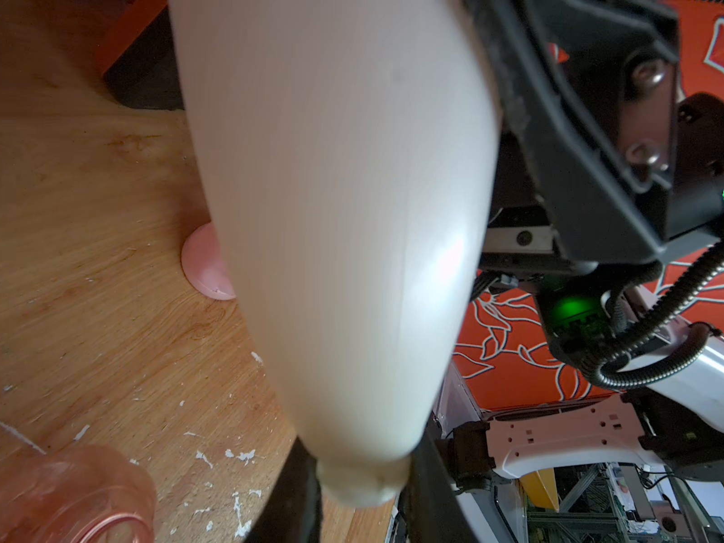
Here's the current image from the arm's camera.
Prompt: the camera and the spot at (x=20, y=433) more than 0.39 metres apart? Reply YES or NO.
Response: NO

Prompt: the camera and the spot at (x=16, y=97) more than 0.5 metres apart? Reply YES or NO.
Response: NO

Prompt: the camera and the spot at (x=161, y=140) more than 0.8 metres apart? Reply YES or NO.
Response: NO

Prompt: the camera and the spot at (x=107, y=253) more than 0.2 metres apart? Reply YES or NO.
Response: YES

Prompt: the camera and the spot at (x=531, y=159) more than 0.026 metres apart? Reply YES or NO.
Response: YES

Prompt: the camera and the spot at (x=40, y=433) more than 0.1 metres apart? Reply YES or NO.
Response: YES

